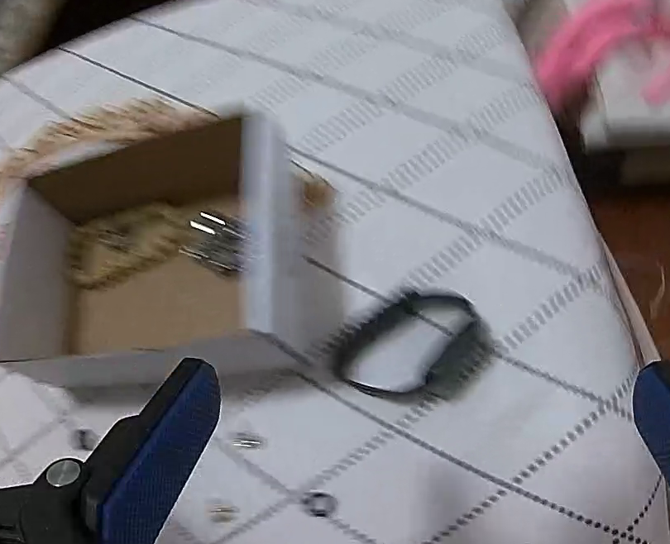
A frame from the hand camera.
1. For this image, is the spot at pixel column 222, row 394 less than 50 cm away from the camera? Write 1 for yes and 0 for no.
1
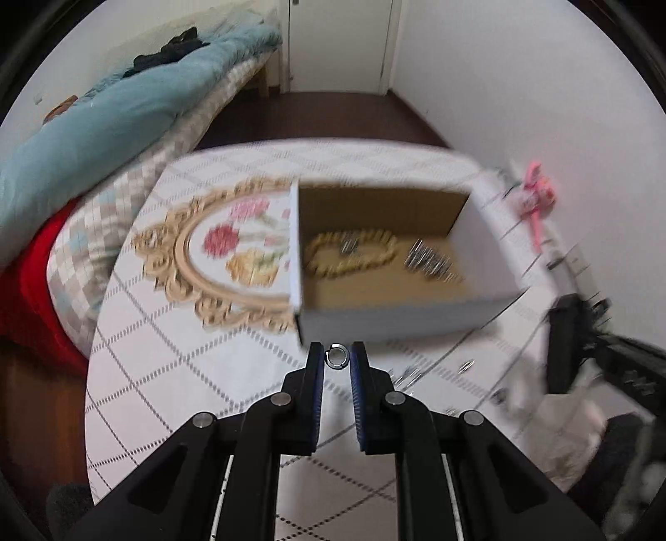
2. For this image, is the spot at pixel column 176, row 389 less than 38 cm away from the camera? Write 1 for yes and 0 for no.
1
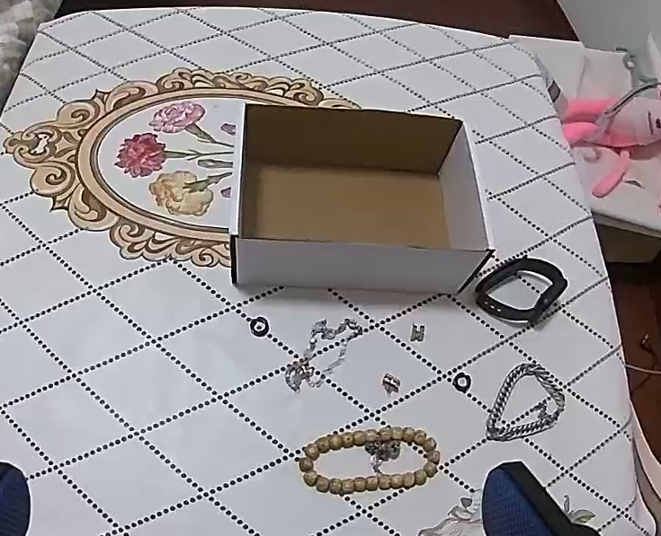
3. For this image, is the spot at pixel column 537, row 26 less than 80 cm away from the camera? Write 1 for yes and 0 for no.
0
